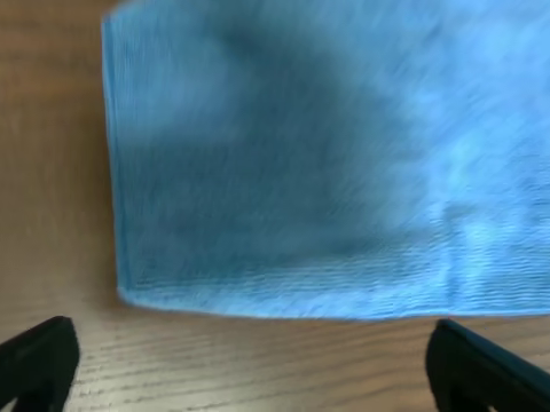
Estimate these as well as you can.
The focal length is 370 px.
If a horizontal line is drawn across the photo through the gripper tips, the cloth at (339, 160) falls above it.
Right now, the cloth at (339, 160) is 9.9 cm from the gripper tips.
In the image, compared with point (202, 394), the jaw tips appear higher.
